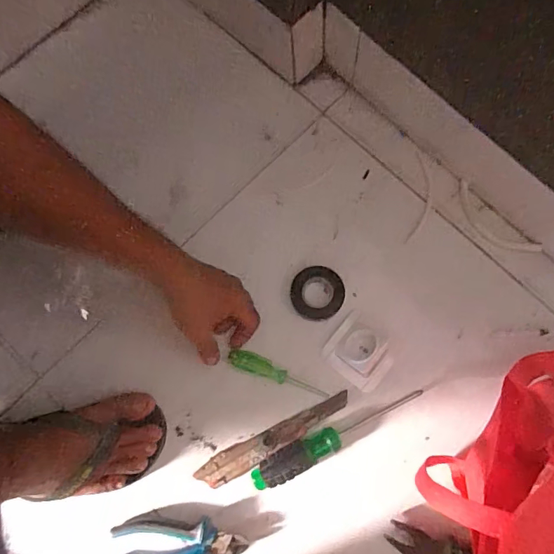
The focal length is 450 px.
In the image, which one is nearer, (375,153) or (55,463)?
(55,463)

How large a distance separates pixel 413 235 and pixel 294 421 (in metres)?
0.28

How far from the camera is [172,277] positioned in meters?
0.48

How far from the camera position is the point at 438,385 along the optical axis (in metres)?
0.51

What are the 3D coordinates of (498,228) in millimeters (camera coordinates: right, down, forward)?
(285, -62, 554)

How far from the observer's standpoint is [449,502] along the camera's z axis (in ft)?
1.23

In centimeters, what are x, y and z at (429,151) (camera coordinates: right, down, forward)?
(20.3, -16.6, 58.3)

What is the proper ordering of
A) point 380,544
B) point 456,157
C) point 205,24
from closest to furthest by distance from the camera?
point 380,544
point 456,157
point 205,24

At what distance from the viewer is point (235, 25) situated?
0.64m

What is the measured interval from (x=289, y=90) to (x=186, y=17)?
18.1 centimetres

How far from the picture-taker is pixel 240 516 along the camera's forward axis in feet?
1.63

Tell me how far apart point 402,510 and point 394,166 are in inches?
16.60

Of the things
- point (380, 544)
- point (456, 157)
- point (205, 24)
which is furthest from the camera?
point (205, 24)

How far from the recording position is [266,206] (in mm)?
593

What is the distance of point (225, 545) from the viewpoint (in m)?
0.47

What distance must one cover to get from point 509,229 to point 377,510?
0.38m

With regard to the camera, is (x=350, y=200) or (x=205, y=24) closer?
(x=350, y=200)

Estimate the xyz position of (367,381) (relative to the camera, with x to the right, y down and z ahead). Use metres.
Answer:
(0.108, 0.124, 0.519)

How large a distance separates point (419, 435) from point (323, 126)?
0.41m

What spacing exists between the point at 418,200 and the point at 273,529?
0.43 meters

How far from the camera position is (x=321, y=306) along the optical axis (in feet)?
1.76

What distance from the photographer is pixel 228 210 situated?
0.60 m

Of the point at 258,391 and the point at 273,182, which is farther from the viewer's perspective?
the point at 273,182
